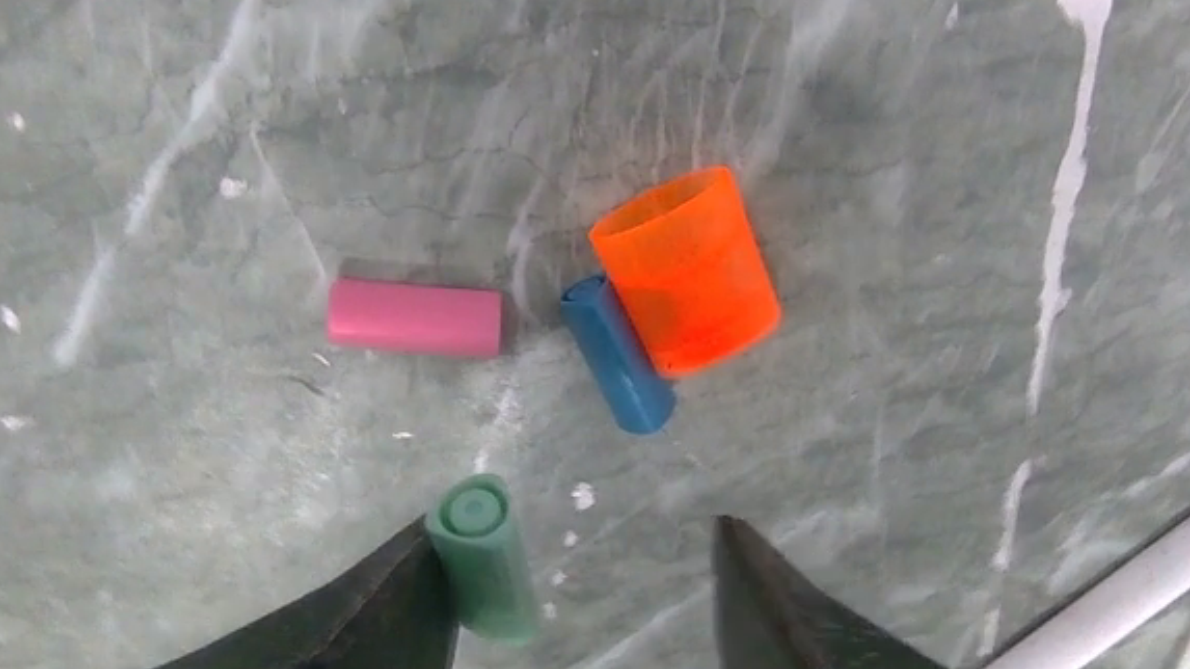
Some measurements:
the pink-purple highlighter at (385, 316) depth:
6 inches
